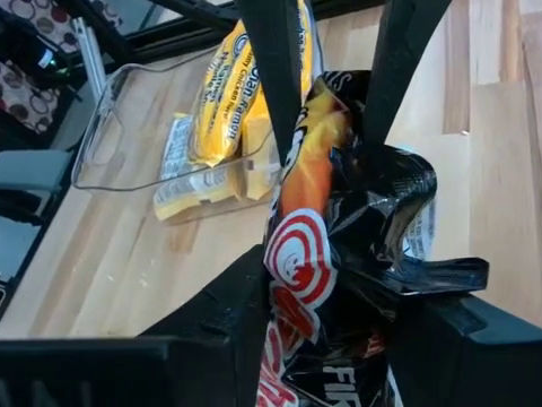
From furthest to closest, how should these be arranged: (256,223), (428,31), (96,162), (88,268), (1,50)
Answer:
(1,50)
(96,162)
(88,268)
(256,223)
(428,31)

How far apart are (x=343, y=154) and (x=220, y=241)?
0.971 feet

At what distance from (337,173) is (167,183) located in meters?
0.336

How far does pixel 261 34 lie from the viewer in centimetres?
10.9

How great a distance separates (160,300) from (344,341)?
1.075 feet

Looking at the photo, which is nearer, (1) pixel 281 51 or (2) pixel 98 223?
(1) pixel 281 51

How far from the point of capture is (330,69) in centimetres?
43.4

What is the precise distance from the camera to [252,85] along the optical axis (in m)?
0.306

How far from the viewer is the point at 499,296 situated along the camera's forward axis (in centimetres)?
24.6

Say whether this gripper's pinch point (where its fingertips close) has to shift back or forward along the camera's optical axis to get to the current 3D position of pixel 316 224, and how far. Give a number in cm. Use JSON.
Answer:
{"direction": "back", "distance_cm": 2.2}

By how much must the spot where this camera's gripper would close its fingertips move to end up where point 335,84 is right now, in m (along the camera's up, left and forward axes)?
(0.058, -0.005, 0.014)

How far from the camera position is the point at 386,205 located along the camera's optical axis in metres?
0.090

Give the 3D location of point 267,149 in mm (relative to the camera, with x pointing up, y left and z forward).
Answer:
(46, 3, 319)

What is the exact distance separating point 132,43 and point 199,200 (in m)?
0.410

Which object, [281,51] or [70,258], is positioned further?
[70,258]

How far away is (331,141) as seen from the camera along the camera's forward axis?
0.103 meters

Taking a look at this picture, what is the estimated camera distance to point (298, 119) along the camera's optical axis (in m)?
0.115

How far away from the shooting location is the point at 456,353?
0.197 ft

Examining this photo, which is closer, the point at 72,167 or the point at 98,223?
the point at 98,223

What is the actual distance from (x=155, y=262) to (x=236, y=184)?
0.130m

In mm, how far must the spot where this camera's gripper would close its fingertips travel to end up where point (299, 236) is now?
26

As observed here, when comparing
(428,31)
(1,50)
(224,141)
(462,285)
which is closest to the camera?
(462,285)

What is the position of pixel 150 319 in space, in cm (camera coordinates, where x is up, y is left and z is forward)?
(-11.5, 11.9, 37.8)

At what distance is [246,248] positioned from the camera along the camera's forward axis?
1.197ft

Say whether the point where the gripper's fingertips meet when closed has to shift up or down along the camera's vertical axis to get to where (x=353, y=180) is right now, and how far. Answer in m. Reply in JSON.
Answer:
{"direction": "up", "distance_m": 0.024}

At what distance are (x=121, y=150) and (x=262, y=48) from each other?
0.496 metres

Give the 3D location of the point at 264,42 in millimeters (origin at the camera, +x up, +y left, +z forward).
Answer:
(47, 2, 110)
